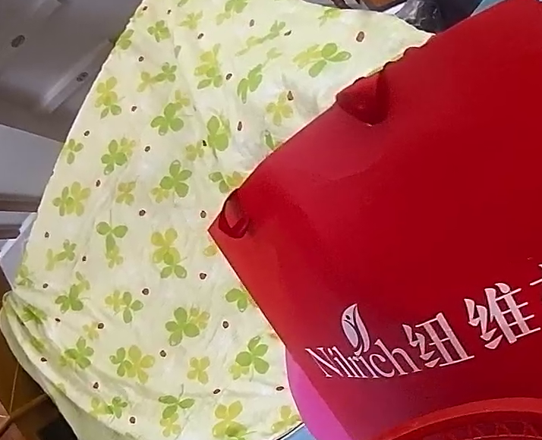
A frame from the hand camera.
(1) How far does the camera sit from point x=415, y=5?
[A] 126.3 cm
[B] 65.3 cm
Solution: B
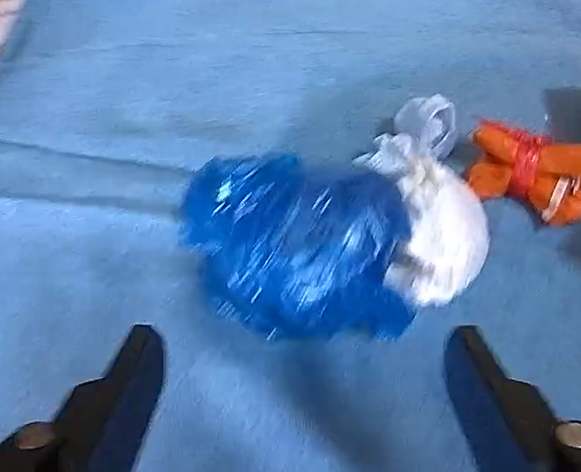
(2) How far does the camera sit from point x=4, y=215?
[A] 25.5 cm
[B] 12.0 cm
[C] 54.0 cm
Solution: A
